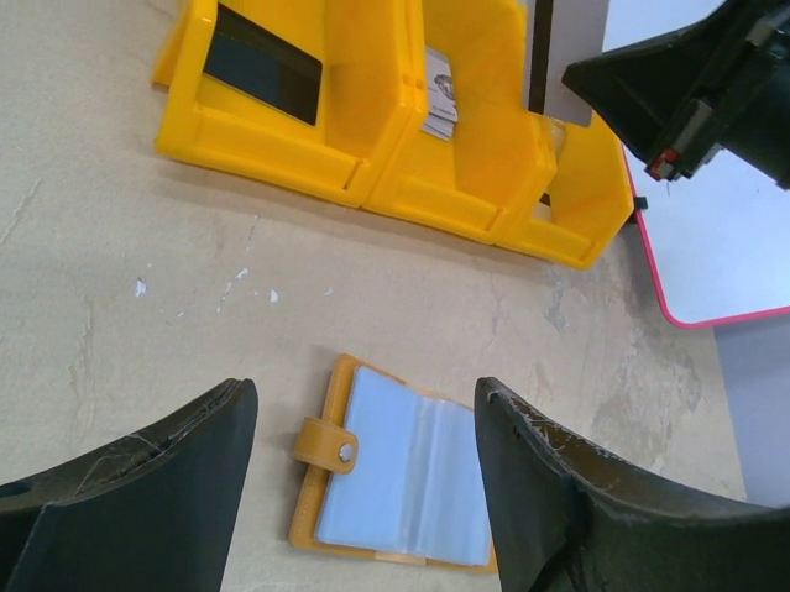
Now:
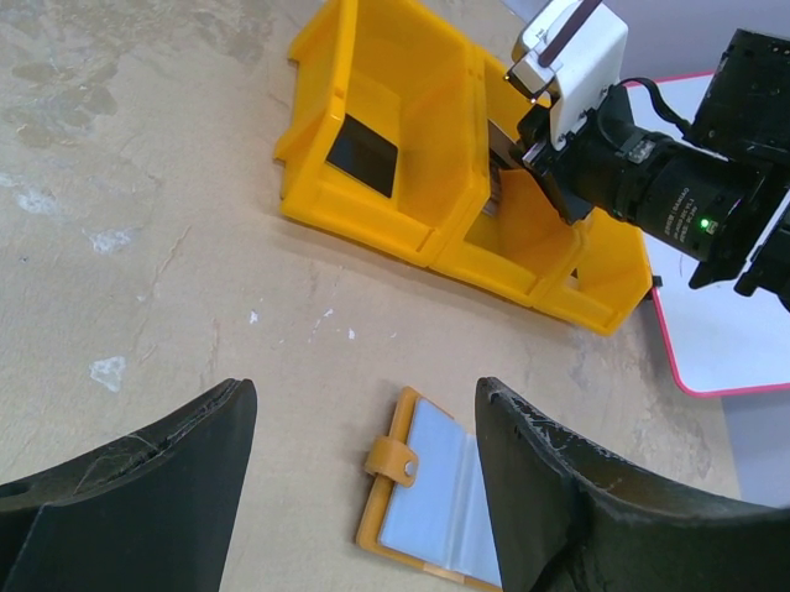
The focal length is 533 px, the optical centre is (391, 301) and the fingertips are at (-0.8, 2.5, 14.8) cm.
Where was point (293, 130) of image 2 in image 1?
[167, 43]
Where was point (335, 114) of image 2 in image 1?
[204, 15]
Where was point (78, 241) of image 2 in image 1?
out of view
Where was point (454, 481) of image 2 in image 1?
[408, 453]
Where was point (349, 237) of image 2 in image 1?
[256, 178]
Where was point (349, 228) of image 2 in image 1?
[251, 166]
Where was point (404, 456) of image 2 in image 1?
[338, 439]
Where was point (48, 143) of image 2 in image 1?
out of view
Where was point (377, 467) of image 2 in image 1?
[305, 456]
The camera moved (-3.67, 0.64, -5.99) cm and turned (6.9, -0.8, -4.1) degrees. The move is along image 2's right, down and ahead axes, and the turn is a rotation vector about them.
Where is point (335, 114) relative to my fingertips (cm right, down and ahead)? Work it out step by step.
Match in image 1: (204, 15)
Lens distortion: small
Corrected for the turn = (204, 15) rotated by (-6.9, 0.8, 4.1) degrees = (240, 83)
Disparity in x = 240 - 335 = -95 px
Pixels from centre = 240 - 391 = -151 px
Depth = (focal length × move right - pixels from centre × move ahead) / disparity = (533 × (-3.67) - (-151) × (-5.99)) / (-95) = (-1956.11 - 904.49) / (-95) = -2860.6 / (-95) = 30.1 cm
Right of the camera = (x - centre x) × depth / focal length = (335 - 391) × 30.1 / 533 = -3.2 cm
Down from the camera = (y - centre y) × depth / focal length = (114 - 301) × 30.1 / 533 = -10.6 cm
From the fingertips = (right, down, depth) - fingertips = (-3.2, -10.6, 30.1) - (-0.8, 2.5, 14.8) = (-2.4, -13.1, 15.3) cm
Would the fingertips close on that exact spot? no
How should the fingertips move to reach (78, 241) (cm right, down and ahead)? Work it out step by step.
Match in image 1: out of view, so can't triangulate
Depth by eye ≈ 26.7 cm
Right of the camera = (x - centre x) × depth / focal length = (78 - 391) × 26.7 / 533 = -15.7 cm
Down from the camera = (y - centre y) × depth / focal length = (241 - 301) × 26.7 / 533 = -3.0 cm
From the fingertips = (right, down, depth) - fingertips = (-15.7, -3.0, 26.7) - (-0.8, 2.5, 14.8) = (-14.9, -5.5, 11.9) cm
Would the fingertips close on that exact spot? no
